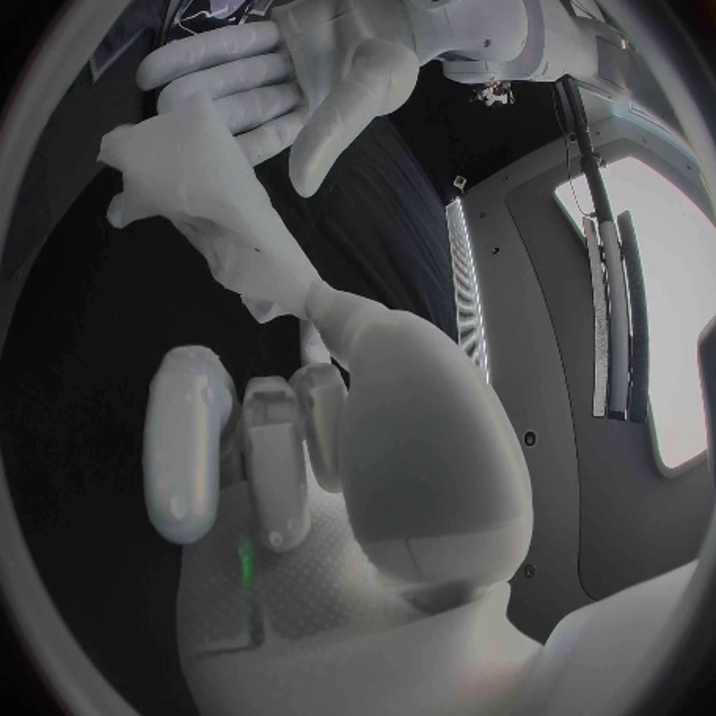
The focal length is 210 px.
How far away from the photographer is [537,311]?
1176 mm

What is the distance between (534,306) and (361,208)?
132.4cm

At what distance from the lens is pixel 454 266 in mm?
1983

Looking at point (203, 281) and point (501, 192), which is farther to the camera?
point (501, 192)

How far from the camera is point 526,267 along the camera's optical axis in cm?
131.3

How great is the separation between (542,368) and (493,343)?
420 millimetres

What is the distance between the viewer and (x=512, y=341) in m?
1.297

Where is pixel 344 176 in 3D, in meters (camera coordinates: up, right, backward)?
(0.758, -0.071, -0.950)

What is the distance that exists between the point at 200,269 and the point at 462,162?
8.945ft

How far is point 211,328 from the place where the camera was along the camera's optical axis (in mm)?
438

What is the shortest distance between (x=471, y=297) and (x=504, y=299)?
12.61 inches

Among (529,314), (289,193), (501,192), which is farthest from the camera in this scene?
(501,192)

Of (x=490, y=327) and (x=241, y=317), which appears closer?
(x=241, y=317)

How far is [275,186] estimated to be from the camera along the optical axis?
2.007 feet

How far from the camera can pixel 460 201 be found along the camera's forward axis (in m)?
2.179

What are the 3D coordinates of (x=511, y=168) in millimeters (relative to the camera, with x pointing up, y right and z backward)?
(1663, 1672, -1595)

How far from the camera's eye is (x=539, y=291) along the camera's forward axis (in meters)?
1.193

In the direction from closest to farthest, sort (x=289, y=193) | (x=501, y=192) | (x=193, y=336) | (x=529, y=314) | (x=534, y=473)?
(x=193, y=336) → (x=289, y=193) → (x=534, y=473) → (x=529, y=314) → (x=501, y=192)

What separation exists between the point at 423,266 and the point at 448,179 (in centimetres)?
152.1

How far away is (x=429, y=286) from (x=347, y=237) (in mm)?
806

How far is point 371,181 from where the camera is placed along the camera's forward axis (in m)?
1.128

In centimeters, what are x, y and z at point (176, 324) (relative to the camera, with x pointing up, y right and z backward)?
(6.2, -41.4, -37.6)
